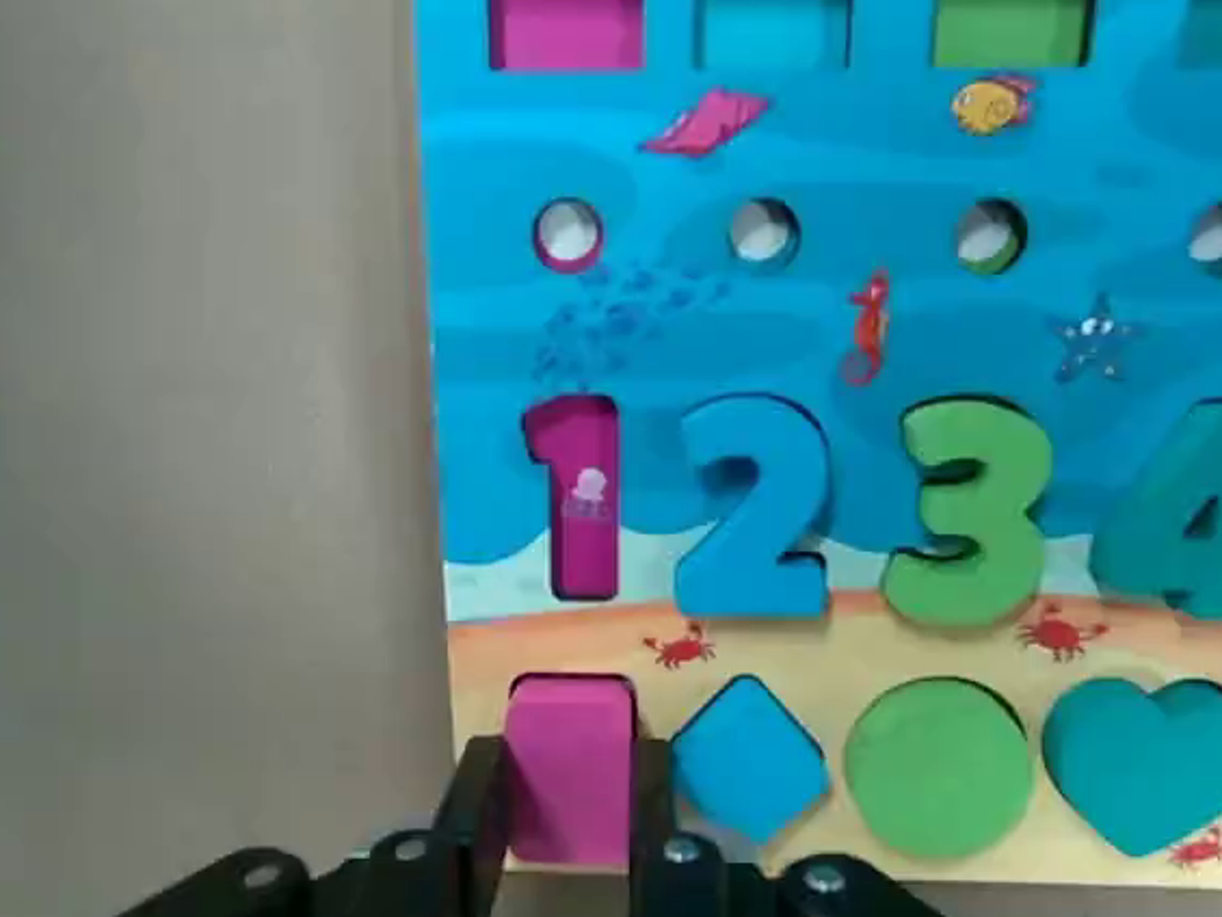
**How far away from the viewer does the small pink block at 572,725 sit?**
0.153 m

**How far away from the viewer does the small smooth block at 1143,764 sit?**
0.153 m

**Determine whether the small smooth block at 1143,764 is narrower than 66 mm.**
yes

